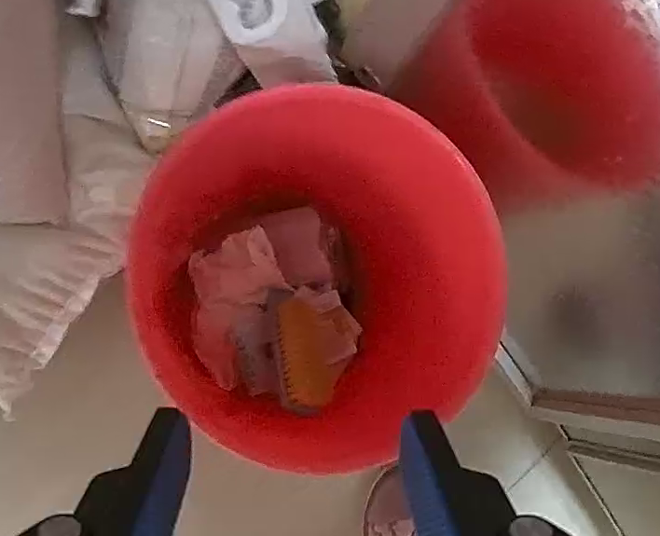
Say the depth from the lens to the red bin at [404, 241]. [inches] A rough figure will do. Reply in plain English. Somewhere near 17 in.
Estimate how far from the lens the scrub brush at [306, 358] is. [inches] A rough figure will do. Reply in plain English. 17 in.
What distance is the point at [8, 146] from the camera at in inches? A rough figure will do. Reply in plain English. Depth: 11 in.
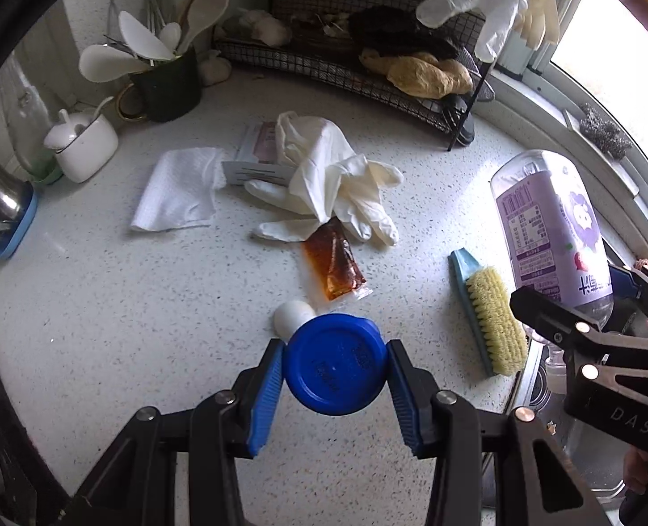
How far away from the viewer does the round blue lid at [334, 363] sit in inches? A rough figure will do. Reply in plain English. 4 in from the camera.
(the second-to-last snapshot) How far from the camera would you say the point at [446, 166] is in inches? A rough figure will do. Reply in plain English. The camera is 13 in from the point at [446, 166].
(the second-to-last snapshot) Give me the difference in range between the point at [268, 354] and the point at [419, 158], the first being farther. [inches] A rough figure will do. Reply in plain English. Something like 4 in.
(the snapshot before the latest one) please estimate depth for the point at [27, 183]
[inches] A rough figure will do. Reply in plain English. The camera is 12 in from the point at [27, 183].
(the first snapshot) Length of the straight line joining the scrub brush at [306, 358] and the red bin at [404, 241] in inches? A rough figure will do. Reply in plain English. Straight line: 5 in.
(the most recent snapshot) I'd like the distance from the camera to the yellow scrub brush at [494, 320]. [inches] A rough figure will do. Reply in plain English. That's 7 in.
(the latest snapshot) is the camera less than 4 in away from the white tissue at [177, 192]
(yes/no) no
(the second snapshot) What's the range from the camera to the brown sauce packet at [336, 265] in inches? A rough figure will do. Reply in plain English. 8 in, roughly.
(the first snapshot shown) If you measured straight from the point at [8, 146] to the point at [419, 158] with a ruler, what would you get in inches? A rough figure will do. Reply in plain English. About 10 in.
